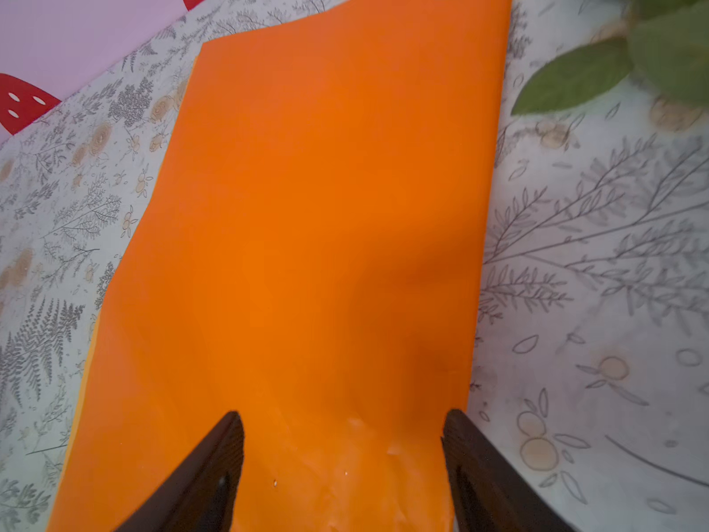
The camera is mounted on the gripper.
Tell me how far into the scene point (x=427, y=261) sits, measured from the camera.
Looks like 0.150 m.
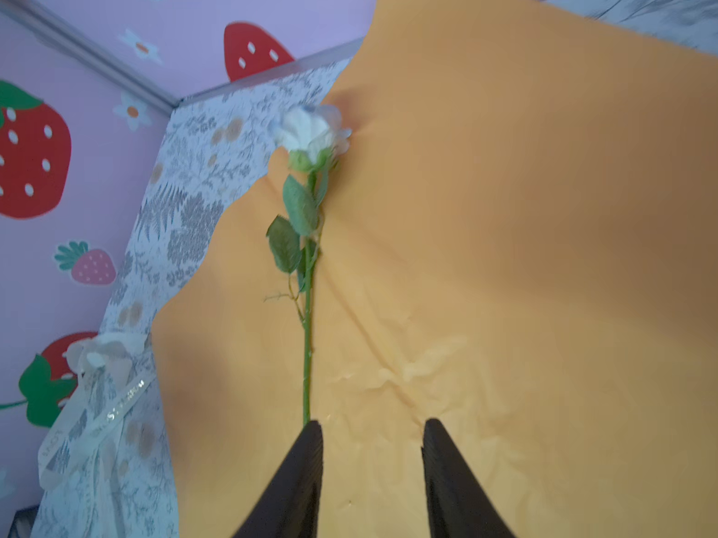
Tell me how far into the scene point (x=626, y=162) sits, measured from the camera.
Looks like 0.185 m.
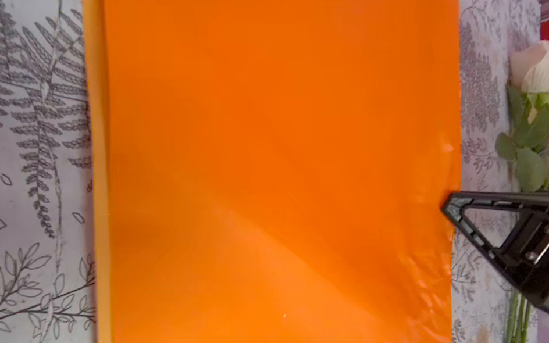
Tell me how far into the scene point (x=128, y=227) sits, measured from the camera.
Looks like 0.150 m.
